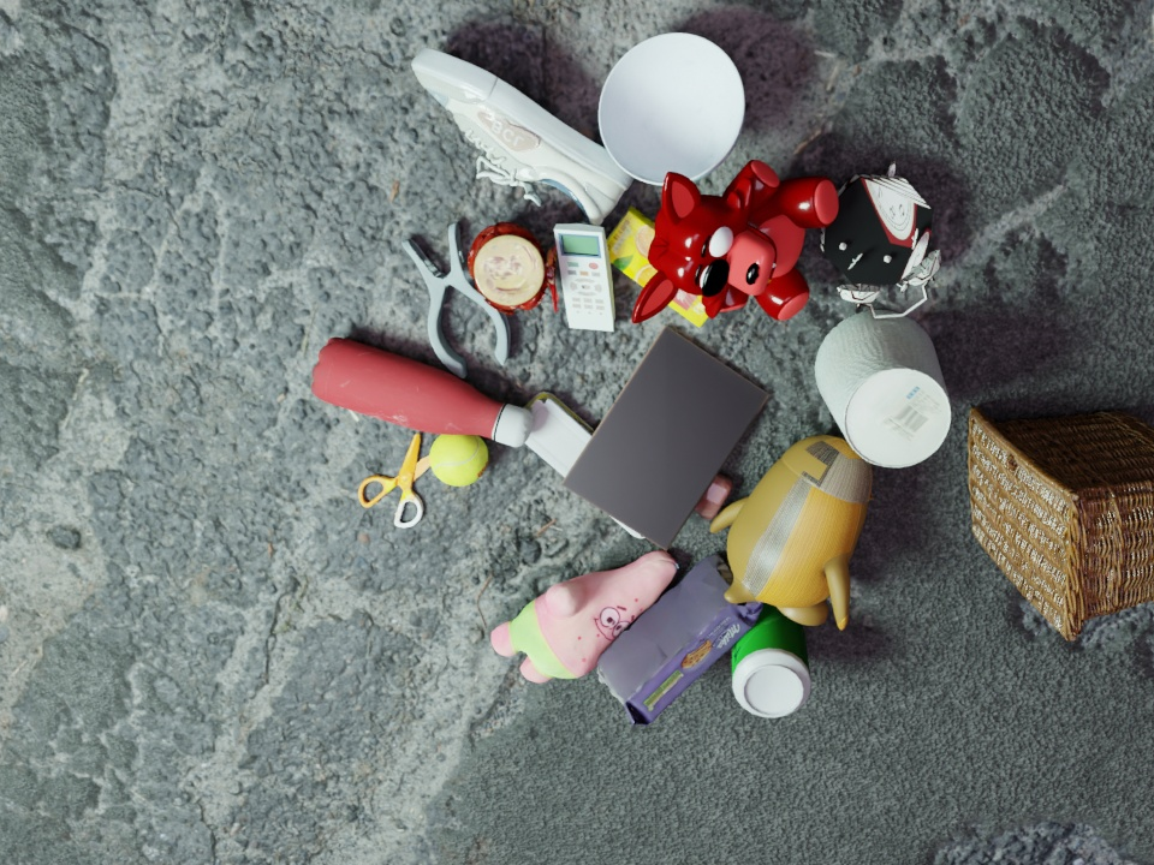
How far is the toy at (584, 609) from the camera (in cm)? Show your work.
Edges: (519, 669), (672, 556)
Actual span across the view: about 22.4 cm
Span in the image = sqrt((672 - 519)^2 + (669 - 556)^2) = 190 px
Focal length: about 1100 px
Depth = focal length * actual span / span in the image = 1100 * 22.4 / 190 = 129.7 cm
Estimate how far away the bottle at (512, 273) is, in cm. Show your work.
Edges: (509, 222), (509, 314)
Actual span across the view: about 9.5 cm
Span in the image = 314 - 222 = 92 px
Depth = focal length * actual span / span in the image = 1100 * 9.5 / 92 = 113.6 cm
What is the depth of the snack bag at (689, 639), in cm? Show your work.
Edges: (608, 690), (730, 574)
Actual span across the view: about 19.4 cm
Span in the image = sqrt((730 - 608)^2 + (690 - 574)^2) = 168 px
Depth = focal length * actual span / span in the image = 1100 * 19.4 / 168 = 127.0 cm
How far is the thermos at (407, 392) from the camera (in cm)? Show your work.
Edges: (315, 364), (529, 432)
Actual span across the view: about 24.5 cm
Span in the image = sqrt((529 - 315)^2 + (432 - 364)^2) = 225 px
Depth = focal length * actual span / span in the image = 1100 * 24.5 / 225 = 119.8 cm
